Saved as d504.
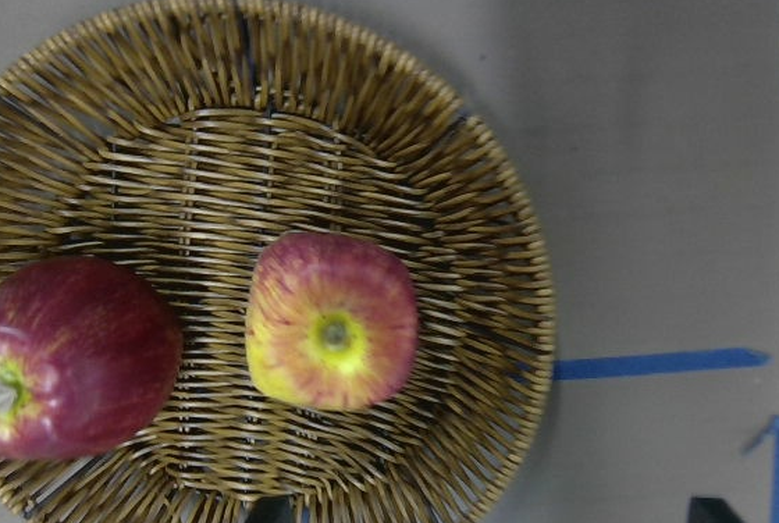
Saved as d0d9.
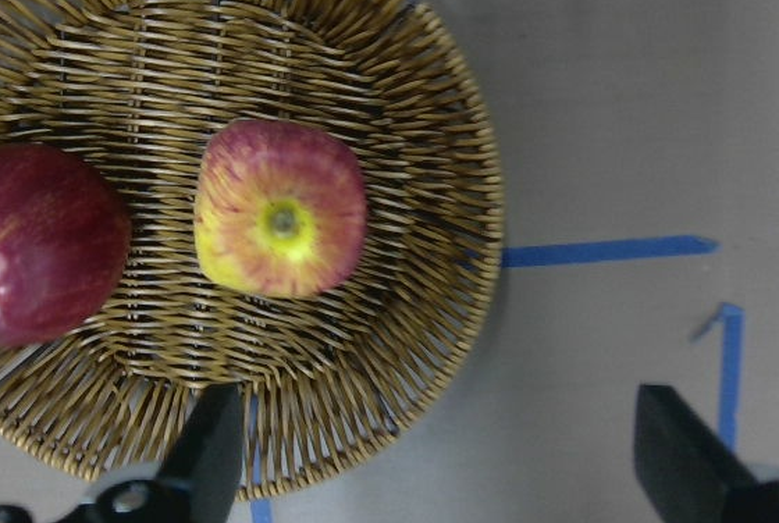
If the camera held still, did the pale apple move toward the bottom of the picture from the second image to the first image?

Yes.

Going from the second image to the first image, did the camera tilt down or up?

Up.

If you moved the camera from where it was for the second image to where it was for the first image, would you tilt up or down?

Up.

